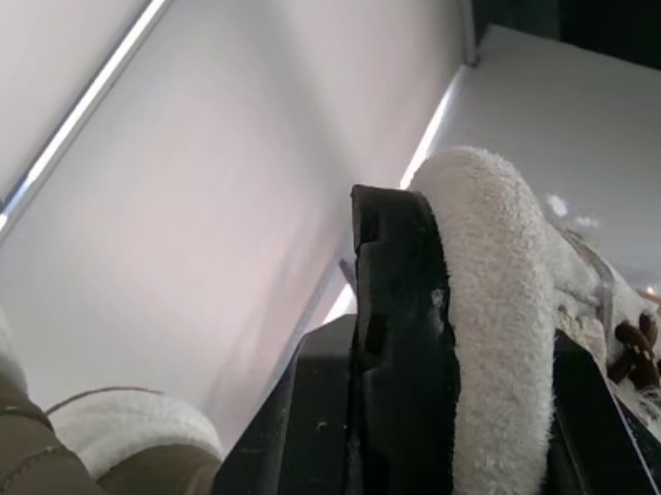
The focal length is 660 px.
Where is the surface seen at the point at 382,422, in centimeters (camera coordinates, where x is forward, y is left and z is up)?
(6.5, -0.5, -1.8)

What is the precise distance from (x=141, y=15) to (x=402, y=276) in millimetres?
1174

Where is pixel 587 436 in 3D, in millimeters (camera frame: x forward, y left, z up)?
(63, -25, -19)

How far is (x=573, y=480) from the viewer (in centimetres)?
5.8

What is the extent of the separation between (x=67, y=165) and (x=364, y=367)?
1.130 metres

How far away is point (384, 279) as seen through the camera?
7.5 centimetres

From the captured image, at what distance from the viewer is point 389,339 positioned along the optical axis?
70 millimetres

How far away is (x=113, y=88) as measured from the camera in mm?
1136

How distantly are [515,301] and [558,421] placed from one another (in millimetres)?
13

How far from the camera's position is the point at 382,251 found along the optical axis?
7.8 centimetres

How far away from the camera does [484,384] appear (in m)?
0.063

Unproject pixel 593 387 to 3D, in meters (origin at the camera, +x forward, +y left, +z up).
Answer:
(0.070, -0.029, -0.016)

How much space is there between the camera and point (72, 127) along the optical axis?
107.9 cm

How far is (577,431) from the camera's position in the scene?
0.063 metres

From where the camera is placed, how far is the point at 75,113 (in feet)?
3.549

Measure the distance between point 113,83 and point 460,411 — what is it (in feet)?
3.807
